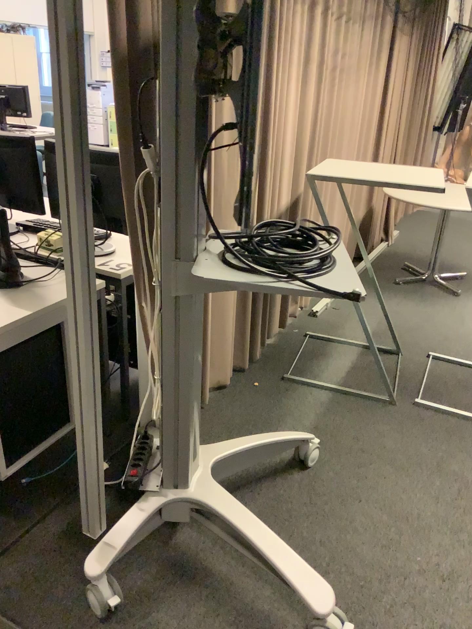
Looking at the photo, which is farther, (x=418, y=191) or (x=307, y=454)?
(x=418, y=191)

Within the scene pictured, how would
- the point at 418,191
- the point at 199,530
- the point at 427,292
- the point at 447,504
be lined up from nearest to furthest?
1. the point at 199,530
2. the point at 447,504
3. the point at 418,191
4. the point at 427,292

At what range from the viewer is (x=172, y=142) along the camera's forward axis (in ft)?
4.20

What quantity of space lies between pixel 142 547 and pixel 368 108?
3.54 m

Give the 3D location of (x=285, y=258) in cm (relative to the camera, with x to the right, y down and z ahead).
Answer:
(14, -13, 141)

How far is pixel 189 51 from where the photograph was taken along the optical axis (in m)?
1.15

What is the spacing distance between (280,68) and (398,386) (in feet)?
5.61

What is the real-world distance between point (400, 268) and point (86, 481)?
3776 millimetres

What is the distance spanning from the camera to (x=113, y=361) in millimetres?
2418

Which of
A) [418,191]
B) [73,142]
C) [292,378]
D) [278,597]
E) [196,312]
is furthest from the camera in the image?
[292,378]

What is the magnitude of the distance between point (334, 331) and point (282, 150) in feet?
4.02

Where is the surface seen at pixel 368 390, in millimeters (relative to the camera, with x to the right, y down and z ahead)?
(705, 438, 2756)

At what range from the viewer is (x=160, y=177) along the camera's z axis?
1.32 metres

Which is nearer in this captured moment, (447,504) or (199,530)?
(199,530)

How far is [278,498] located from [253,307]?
1.14 metres

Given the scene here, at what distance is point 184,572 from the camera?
5.56ft

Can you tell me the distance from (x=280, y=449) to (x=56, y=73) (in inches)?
62.1

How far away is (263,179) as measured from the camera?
8.59 feet

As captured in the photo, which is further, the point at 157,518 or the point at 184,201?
the point at 157,518

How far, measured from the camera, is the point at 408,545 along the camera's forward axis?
6.04ft

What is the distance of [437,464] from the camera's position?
88.3 inches

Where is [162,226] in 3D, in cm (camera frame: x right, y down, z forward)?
(-19, -21, 135)

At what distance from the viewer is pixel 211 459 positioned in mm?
1864
